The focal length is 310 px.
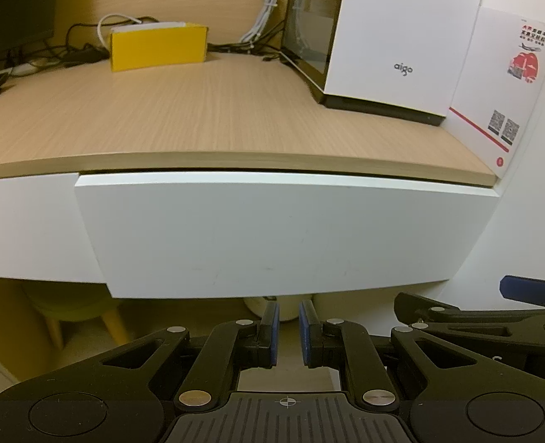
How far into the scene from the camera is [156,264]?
0.335 metres

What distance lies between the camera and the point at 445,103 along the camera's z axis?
394 mm

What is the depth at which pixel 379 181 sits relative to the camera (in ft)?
0.995

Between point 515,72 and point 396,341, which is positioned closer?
point 396,341

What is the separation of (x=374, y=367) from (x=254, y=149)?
0.229m

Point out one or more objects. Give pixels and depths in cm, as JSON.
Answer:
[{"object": "pale wood desk", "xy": [184, 115], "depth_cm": 31.8}]

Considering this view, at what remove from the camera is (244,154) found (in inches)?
10.50

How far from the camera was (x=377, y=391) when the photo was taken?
0.190ft

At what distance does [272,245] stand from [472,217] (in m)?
0.260

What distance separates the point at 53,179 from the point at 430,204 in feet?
1.318

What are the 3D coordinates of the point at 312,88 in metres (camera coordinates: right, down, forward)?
(0.059, -0.199, 0.431)

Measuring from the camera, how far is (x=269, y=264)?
361 mm

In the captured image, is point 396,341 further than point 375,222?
No

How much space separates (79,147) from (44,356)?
0.856 meters

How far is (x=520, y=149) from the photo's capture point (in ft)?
0.896

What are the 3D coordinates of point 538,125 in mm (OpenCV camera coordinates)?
(296, -110, 240)

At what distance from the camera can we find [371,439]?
1.76 inches

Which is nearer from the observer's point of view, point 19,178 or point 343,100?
point 19,178
